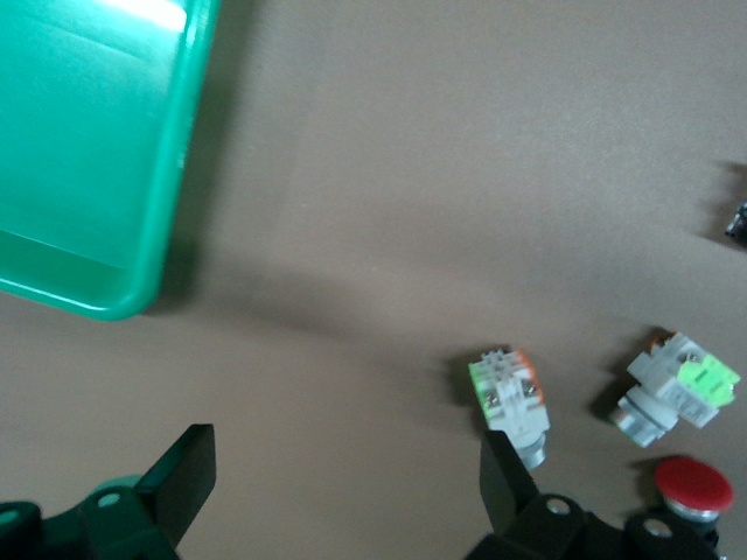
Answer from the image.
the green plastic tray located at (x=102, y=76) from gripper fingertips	0.206 m
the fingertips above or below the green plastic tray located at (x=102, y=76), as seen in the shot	below
